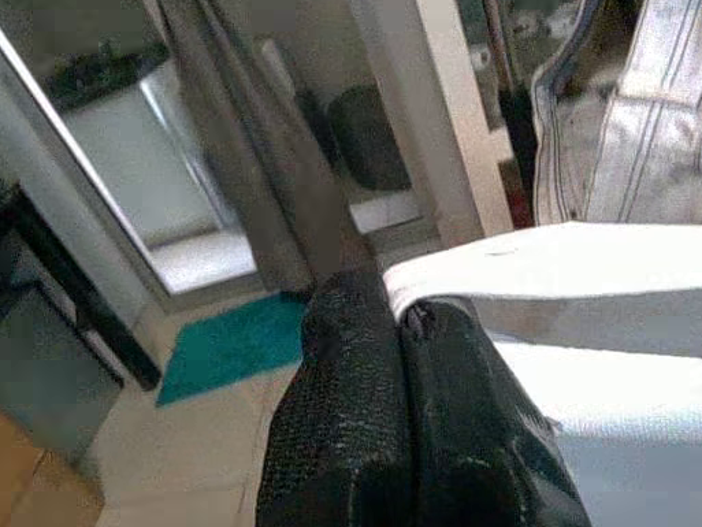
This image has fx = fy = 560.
### Which is nearer in depth, the spot at x=274, y=459 or the spot at x=594, y=62? Answer in a sentence.
Of the two, the spot at x=274, y=459 and the spot at x=594, y=62, the one nearest the camera is the spot at x=274, y=459.

### how far away is the spot at x=632, y=196 from the camera in this shot
Roughly is fine. Answer in a sentence.
Relative to the camera, the spot at x=632, y=196 sits at a depth of 0.42 m.

### Let me know the depth of the spot at x=541, y=299. Roughly is fine. Answer in a sentence.
From the lens, the spot at x=541, y=299 is about 0.10 m away.

